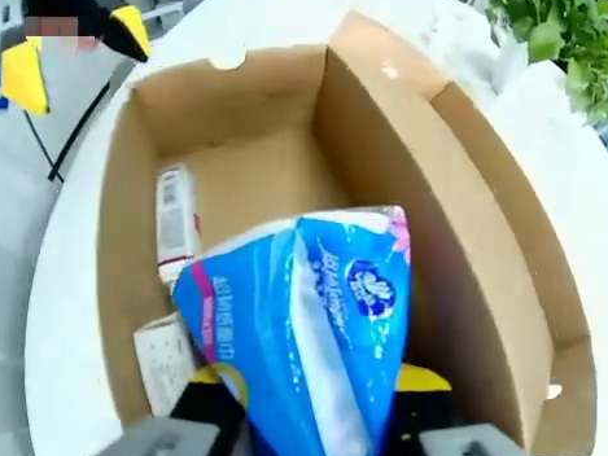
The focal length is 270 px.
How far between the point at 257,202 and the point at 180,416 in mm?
162

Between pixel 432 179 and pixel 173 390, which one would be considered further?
pixel 432 179

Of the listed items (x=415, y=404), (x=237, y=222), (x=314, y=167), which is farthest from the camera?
(x=314, y=167)

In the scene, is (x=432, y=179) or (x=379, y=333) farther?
(x=432, y=179)

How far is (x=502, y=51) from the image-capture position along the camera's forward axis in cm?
30.8

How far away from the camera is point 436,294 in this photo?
0.12m

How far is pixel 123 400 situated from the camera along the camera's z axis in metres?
0.07

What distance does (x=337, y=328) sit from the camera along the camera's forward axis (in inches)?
2.88

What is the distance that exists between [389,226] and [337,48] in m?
0.16

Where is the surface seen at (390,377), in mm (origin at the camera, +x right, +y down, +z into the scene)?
(24, 43, 67)

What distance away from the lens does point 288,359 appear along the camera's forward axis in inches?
2.67

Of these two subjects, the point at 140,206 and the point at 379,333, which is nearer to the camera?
the point at 379,333

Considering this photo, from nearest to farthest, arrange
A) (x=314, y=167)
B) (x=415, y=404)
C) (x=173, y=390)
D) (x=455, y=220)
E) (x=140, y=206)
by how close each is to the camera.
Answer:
(x=415, y=404) < (x=173, y=390) < (x=455, y=220) < (x=140, y=206) < (x=314, y=167)

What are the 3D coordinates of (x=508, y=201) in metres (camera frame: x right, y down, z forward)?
(0.184, -0.025, 0.196)

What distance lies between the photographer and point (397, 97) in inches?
7.05

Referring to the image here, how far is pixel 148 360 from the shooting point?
9.4 cm

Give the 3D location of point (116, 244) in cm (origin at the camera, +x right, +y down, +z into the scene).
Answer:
(-9.2, 0.7, 11.1)

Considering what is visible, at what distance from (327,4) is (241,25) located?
240 mm

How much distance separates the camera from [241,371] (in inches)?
2.75

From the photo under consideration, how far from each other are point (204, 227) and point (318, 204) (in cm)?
8.8

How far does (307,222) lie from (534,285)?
0.22 meters

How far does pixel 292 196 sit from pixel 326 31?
1.154 ft

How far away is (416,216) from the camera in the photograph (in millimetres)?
132
